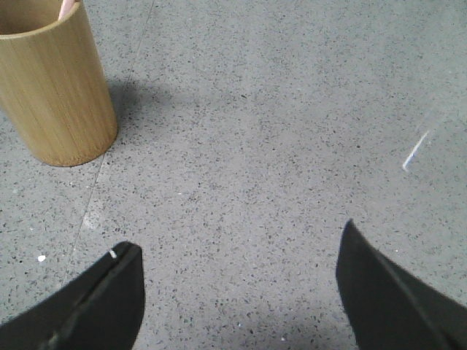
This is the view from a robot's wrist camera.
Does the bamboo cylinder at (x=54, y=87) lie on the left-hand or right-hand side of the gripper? Left
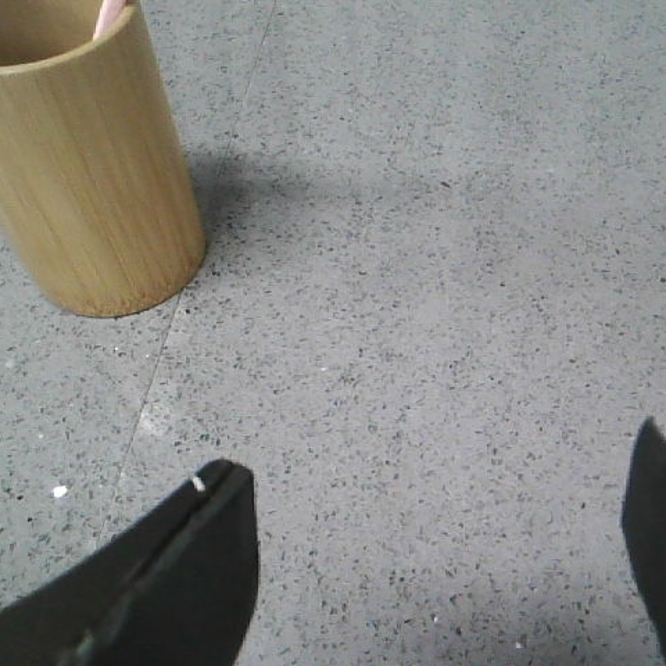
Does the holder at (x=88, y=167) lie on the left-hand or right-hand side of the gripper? Left
